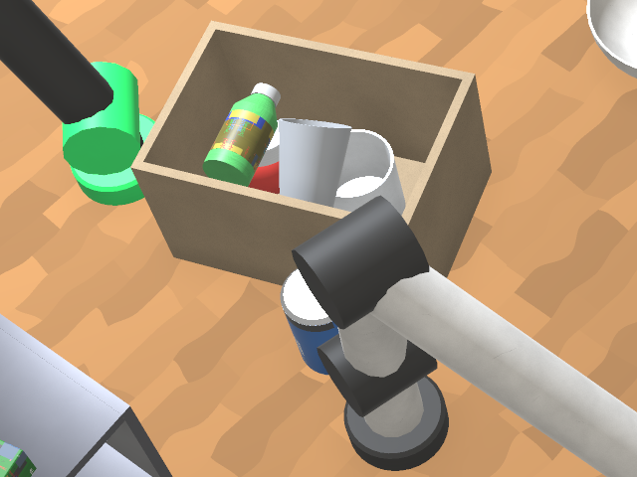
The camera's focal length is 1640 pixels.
> Is the spot at (149, 22) farther from the camera than the bottle @ (244, 137)? Answer yes or no.
Yes.
> The spot at (547, 377) and the spot at (350, 154): which of them is farther from the lens?
The spot at (350, 154).
> What's the distance from my viewpoint to the cup @ (312, 159)?
5.4 ft.
> how far away is the cup @ (312, 159) from the bottle @ (244, 137)
0.3 ft.
